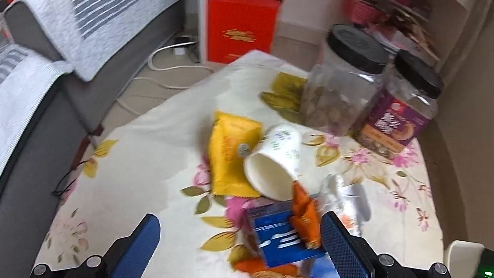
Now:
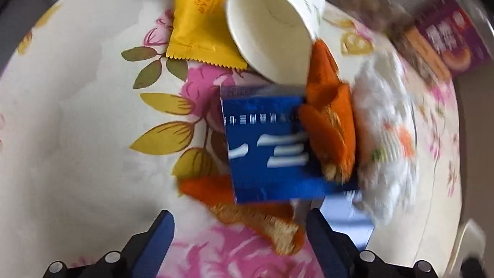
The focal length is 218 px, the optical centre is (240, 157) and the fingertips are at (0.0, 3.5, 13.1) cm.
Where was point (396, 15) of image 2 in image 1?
[355, 115]
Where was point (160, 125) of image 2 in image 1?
[217, 235]
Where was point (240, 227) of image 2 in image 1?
out of view
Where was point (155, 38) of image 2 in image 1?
[201, 179]
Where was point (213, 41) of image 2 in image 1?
[239, 182]
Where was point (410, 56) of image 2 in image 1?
[369, 144]
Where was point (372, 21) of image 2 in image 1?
[338, 129]
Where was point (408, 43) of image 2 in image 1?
[365, 136]
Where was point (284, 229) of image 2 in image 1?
out of view
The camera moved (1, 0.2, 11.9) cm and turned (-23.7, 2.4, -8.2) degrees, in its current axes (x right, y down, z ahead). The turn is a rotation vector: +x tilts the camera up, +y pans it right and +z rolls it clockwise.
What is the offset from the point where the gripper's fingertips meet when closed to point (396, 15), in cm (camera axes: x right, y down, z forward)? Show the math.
In image 1: (355, 115)
Lens distortion: too large to triangulate
Depth by eye ≈ 15.5 cm
Right of the camera ≈ 17.4 cm
Down from the camera ≈ -15.9 cm
From the fingertips = (right, down, depth) - fingertips = (17.4, -15.9, 15.5) - (0.0, 3.5, 13.1) = (17.4, -19.4, 2.4) cm
Is that point where the fingertips would close? no
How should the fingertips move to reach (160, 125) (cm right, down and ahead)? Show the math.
In image 1: (217, 235)
Lens distortion: small
Without the rotation = (217, 235) rotated by (23.7, -2.4, 8.2) degrees = (205, 138)
Shift in x = 205 - 160 = 45 px
Pixels from centre = 205 - 240 = -35 px
Depth = (focal length × move right - pixels from centre × move ahead) / shift = (218 × 1 - (-35) × 11.9) / 45 = (218 - (-416.5)) / 45 = 634.5 / 45 = 14.1 cm
Right of the camera ≈ -5.5 cm
Down from the camera ≈ -2.2 cm
From the fingertips = (right, down, depth) - fingertips = (-5.5, -2.2, 14.1) - (0.0, 3.5, 13.1) = (-5.5, -5.7, 1.0) cm
Is that point where the fingertips would close? no
